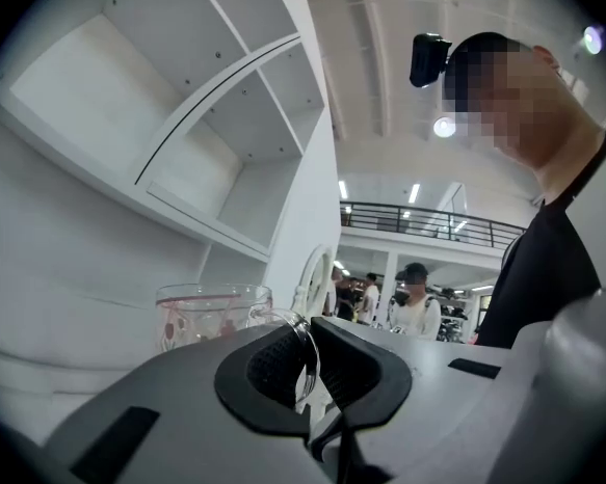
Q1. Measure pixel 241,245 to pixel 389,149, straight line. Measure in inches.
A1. about 203.4 in

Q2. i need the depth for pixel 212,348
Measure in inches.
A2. about 2.5 in

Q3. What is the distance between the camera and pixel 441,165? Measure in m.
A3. about 3.301 m

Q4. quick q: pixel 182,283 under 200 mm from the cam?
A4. nope

